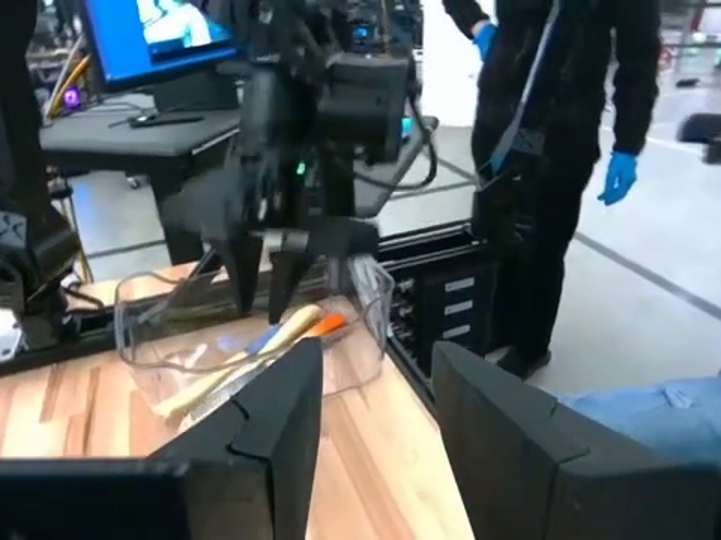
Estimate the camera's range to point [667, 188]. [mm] I'd estimate 3128 mm.
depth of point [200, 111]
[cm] Looks like 97.4 cm.
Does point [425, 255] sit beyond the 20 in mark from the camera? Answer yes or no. yes
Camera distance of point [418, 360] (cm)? Approximately 74.1 cm.
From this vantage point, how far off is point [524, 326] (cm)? Point [524, 326] sits about 166.4 cm away.
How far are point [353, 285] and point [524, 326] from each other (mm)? approx 1219 mm
